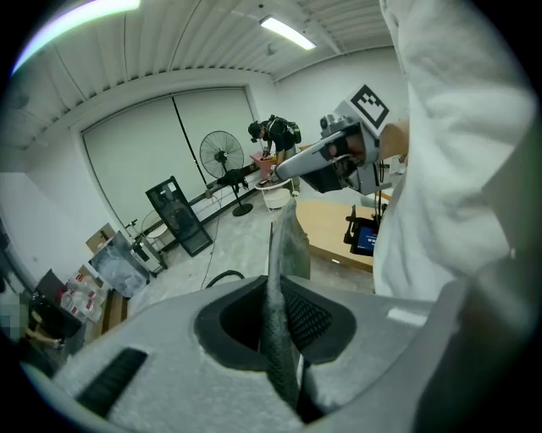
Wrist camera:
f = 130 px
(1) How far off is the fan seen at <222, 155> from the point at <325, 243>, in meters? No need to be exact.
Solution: Straight line: 2.02 meters.
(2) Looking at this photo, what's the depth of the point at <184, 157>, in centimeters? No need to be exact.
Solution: 208 centimeters.
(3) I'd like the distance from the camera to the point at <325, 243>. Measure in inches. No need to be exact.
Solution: It's 28 inches away.
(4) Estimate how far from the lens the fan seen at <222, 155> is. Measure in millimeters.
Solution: Somewhere near 1942 millimeters.
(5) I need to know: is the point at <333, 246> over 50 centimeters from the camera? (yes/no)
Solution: Yes
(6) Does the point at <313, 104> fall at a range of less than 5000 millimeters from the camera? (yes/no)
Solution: Yes
